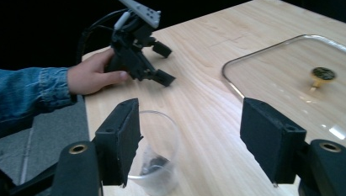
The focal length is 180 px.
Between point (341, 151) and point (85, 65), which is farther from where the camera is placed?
point (85, 65)

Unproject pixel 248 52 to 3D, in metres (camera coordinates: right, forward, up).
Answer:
(0.164, 0.394, 0.099)

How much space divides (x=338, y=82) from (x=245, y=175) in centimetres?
23.9

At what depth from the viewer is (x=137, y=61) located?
1.009ft

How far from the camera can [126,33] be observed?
30.5 cm

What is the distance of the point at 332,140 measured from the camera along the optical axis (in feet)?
0.786

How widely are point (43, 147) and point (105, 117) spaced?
106.5cm

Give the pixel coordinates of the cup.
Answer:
[156,151]

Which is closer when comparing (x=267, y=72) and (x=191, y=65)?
(x=267, y=72)

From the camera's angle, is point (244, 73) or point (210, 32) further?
point (210, 32)

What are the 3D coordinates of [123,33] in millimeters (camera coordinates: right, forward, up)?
(-83, 307, 107)

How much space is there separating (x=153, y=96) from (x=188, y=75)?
84 mm

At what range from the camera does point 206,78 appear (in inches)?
14.02

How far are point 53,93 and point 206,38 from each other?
35.2 cm

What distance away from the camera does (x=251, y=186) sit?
0.709ft

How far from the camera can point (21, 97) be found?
306 millimetres

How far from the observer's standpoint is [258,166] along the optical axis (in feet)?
0.754

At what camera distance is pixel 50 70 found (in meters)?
0.330
